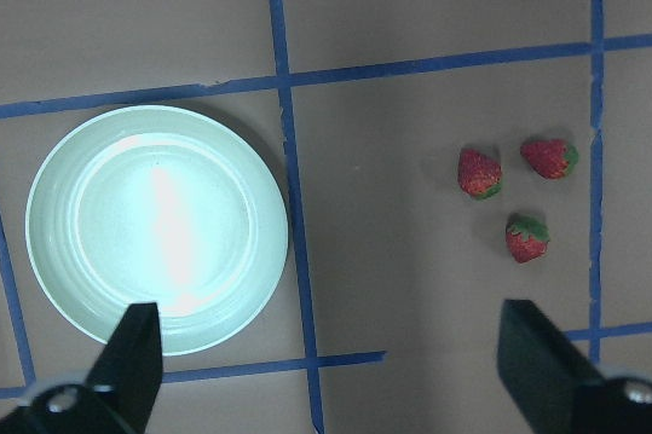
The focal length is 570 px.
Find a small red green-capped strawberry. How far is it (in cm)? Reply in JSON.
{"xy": [553, 158], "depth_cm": 41.6}
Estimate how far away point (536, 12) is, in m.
0.422
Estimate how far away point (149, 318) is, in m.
0.135
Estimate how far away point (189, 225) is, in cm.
44.6
